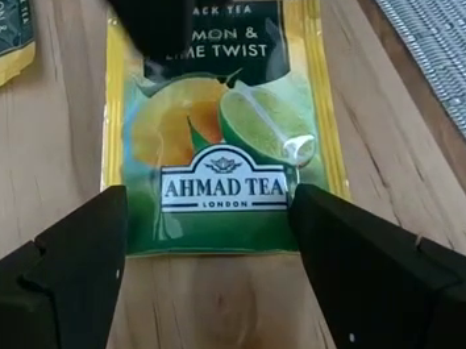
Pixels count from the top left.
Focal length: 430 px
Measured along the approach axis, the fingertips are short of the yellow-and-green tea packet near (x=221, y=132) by 1.0 cm.
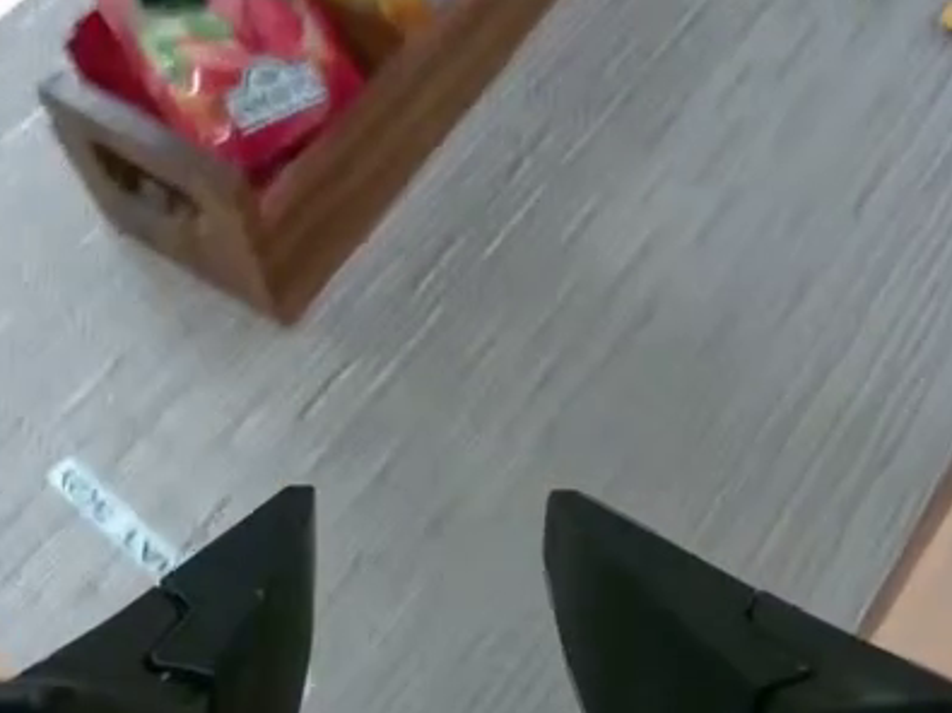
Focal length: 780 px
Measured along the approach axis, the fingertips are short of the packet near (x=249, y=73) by 14.5 cm.
